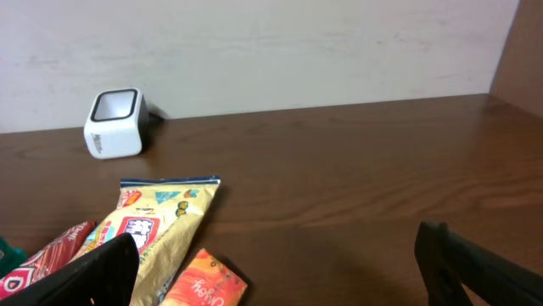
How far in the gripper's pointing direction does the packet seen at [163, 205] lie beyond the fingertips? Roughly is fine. Roughly 0.18 m.
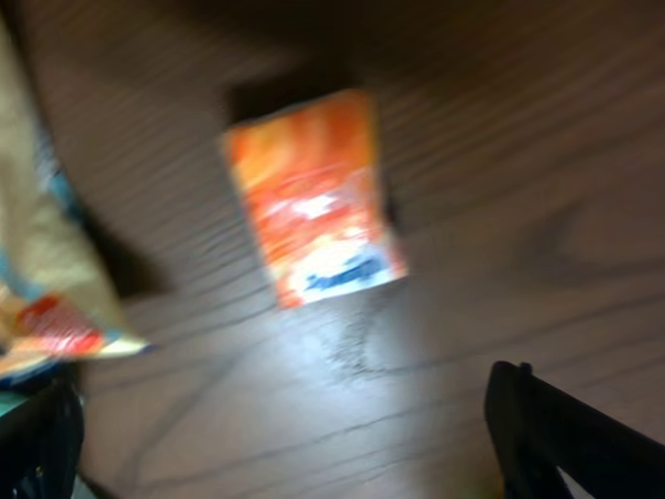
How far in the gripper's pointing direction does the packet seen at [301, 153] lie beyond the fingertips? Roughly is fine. Roughly 0.08 m.
